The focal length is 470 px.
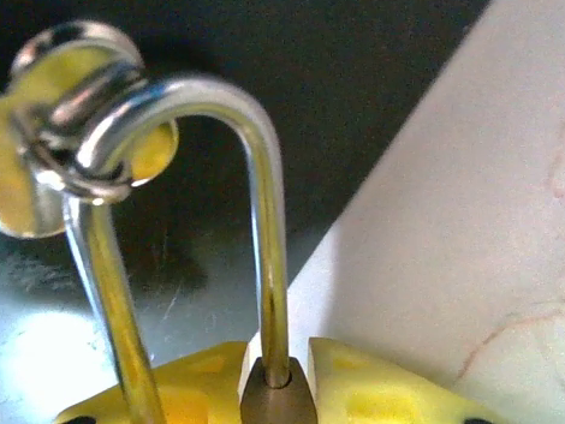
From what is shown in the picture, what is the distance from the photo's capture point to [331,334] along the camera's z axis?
98 millimetres

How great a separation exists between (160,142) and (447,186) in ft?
0.153

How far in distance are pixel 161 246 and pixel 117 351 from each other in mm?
33

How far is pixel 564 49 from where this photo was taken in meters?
0.064

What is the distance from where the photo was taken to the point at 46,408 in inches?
5.21

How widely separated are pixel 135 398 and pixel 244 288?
4.2 cm

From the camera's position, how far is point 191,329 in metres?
0.112

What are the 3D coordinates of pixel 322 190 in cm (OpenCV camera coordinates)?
(0.8, -0.4, 9.1)

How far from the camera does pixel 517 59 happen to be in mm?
69

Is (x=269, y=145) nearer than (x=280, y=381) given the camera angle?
Yes

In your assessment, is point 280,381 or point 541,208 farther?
point 280,381

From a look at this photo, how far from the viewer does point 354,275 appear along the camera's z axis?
93 mm

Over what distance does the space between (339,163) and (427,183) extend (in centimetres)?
1.6

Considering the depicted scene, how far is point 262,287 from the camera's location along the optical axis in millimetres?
83

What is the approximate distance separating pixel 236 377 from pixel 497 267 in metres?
0.045

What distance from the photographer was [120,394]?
2.81 inches

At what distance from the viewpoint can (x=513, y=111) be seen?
0.070 m

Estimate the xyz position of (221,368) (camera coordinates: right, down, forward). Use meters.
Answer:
(-0.010, 0.026, 0.080)

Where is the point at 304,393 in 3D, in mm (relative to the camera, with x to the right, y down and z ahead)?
(4, 33, 86)
